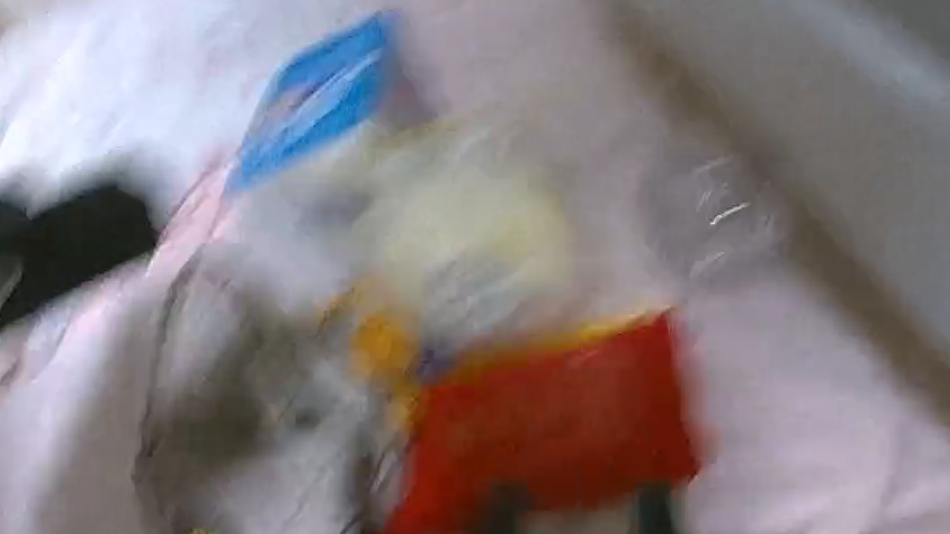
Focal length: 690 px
the red packet real-world length (inches): 3.2
